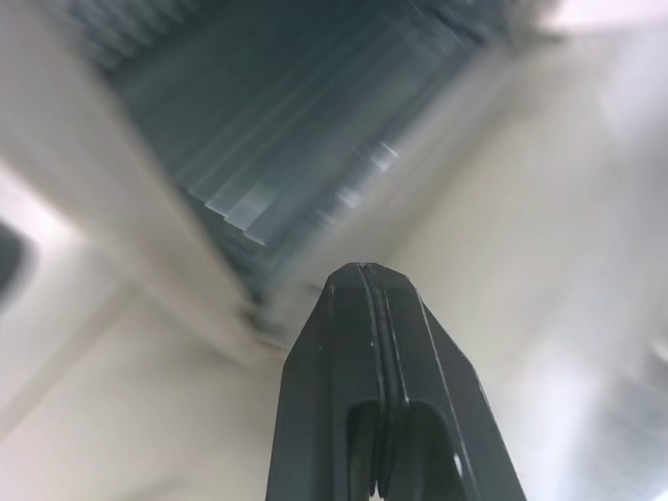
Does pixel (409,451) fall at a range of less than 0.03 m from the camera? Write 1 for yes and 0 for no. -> 0
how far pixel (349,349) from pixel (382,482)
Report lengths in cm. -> Approximately 2.3 cm.
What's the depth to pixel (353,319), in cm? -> 7.0 cm, roughly.
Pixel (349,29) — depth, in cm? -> Maybe 24.5 cm.
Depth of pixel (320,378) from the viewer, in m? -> The depth is 0.063 m.
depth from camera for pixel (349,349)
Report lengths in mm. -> Estimated at 65 mm.
